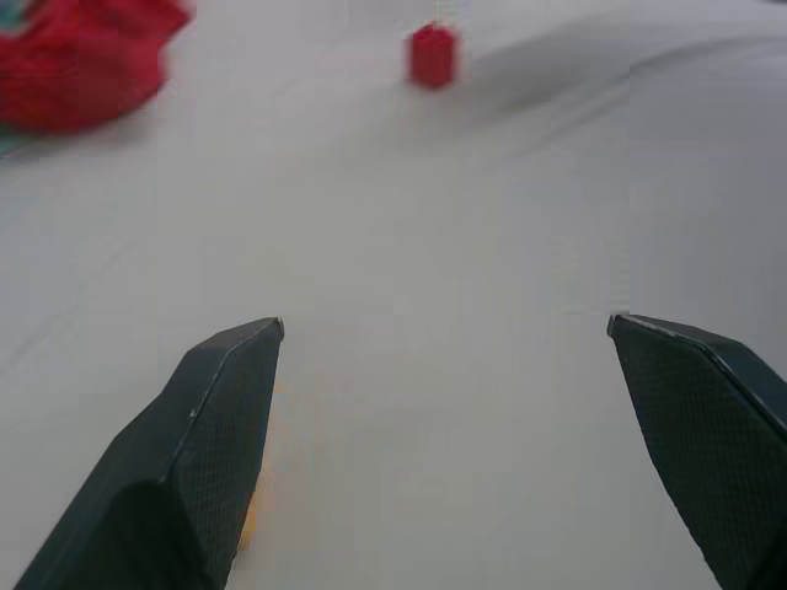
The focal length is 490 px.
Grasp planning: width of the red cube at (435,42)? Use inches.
1.5 inches.
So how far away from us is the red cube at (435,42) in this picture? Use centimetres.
38.5 centimetres.
